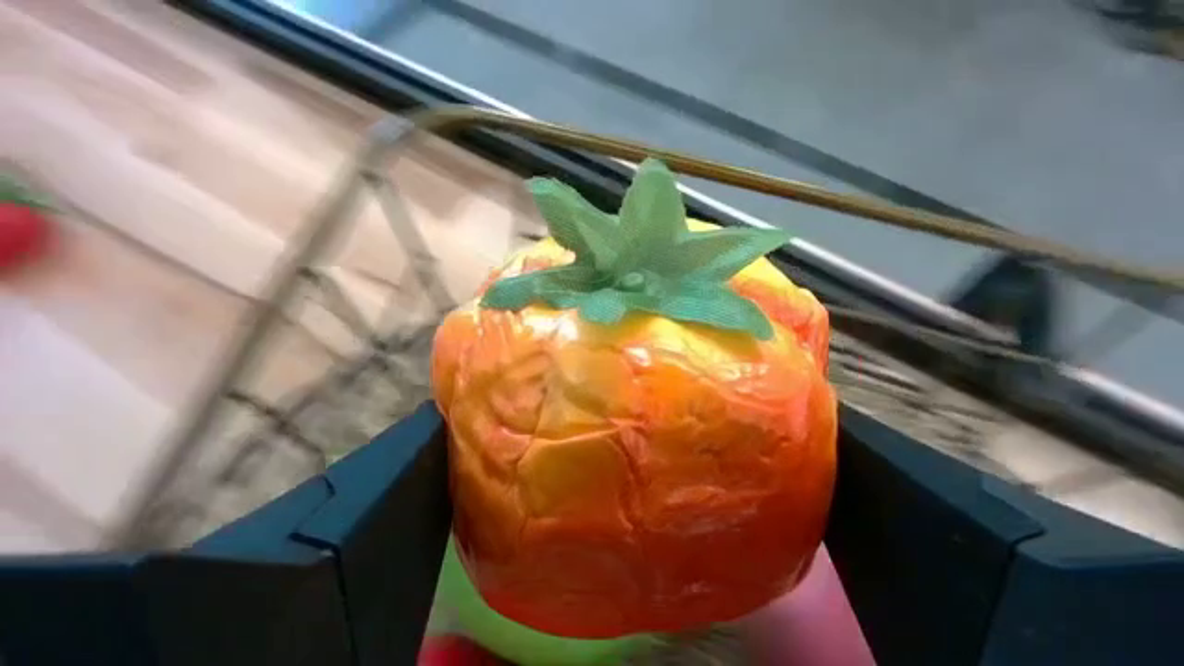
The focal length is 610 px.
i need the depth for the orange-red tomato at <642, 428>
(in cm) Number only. 7.7
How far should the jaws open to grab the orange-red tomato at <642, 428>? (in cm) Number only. 5.5
